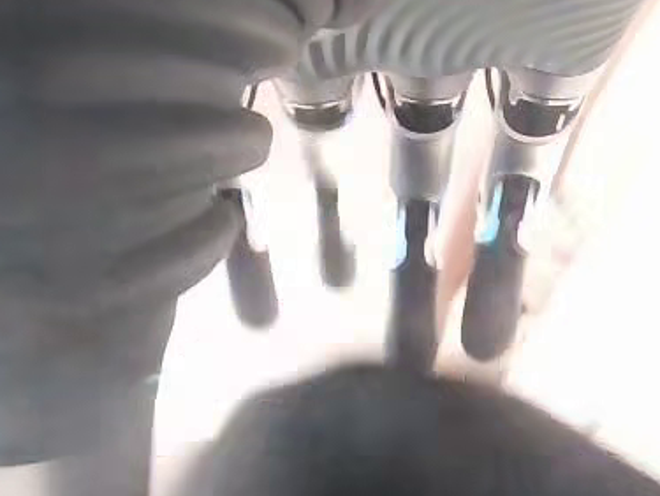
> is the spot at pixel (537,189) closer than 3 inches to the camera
no
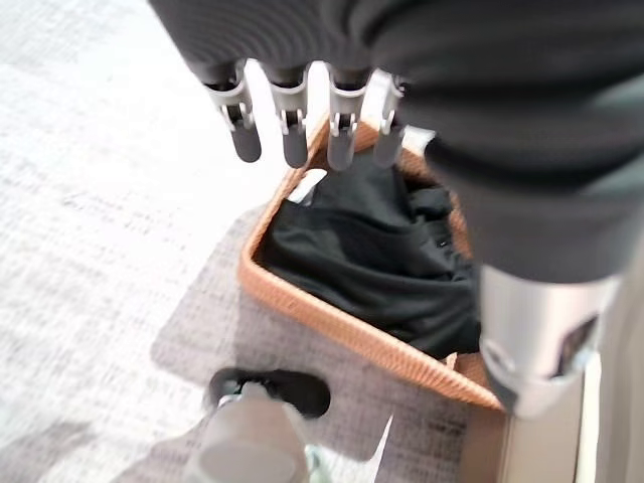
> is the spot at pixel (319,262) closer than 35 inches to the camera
yes
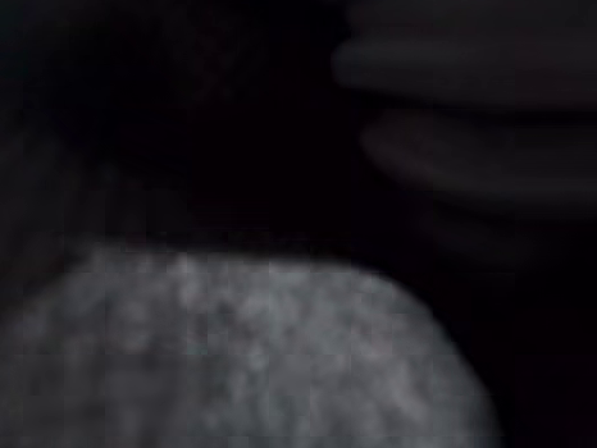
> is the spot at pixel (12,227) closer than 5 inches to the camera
yes
